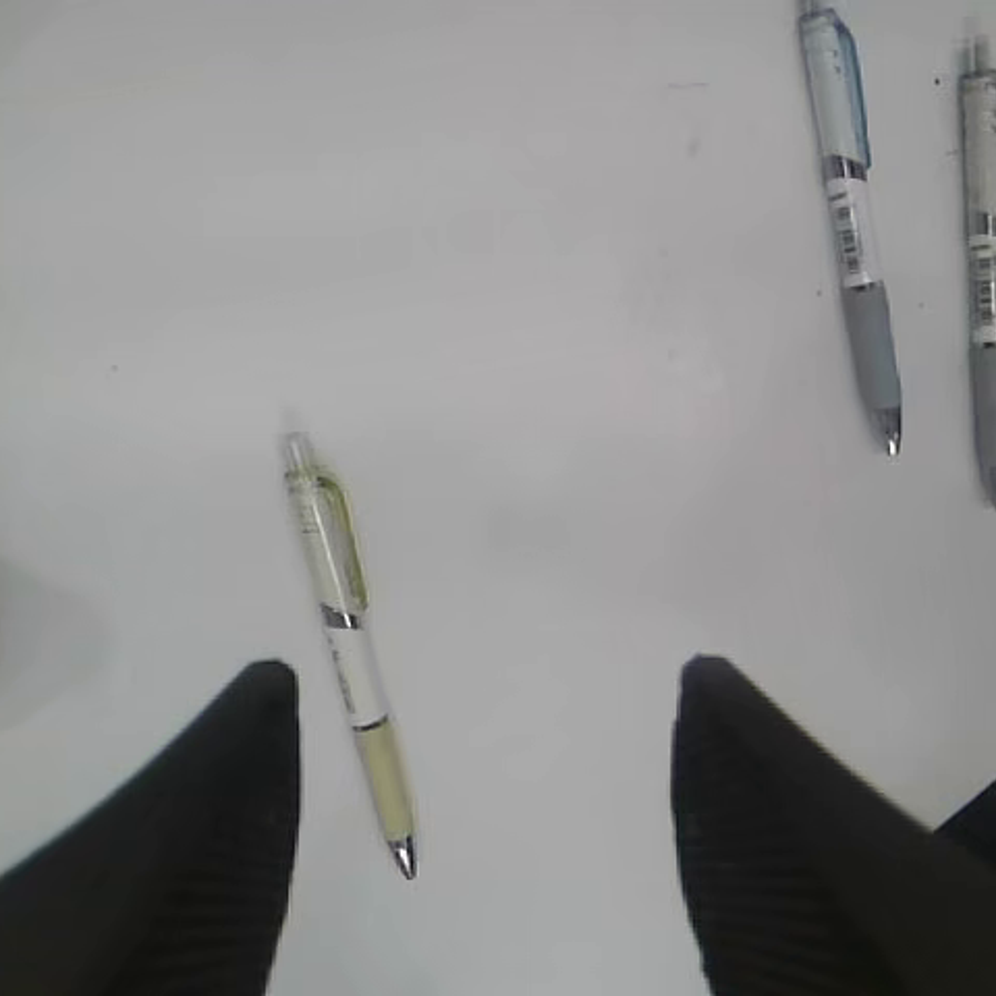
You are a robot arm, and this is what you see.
### Could you tell me how far to the left or right the yellow-green pen is from the fingers? Round it.
left by 0.04 m

### how far forward must the claw go to be level with the yellow-green pen
Round it.
0.18 m

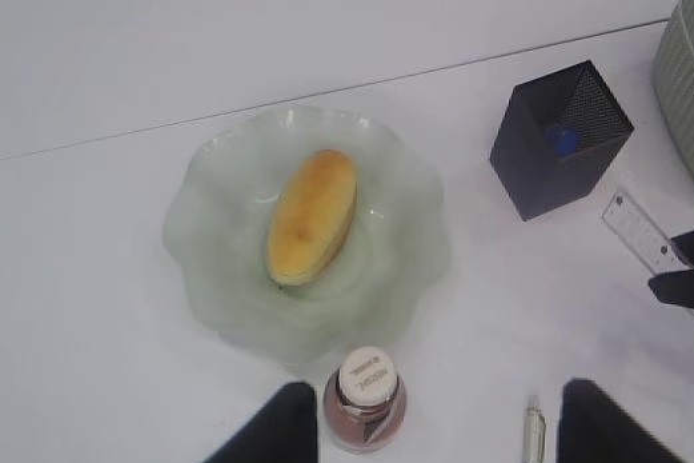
### Could you tell me how far to the left or right the coffee seen at [365, 398] is from the fingers? Round it.
left by 0.04 m

### how far forward must the claw go to be level with the coffee seen at [365, 398]
Round it.
0.20 m

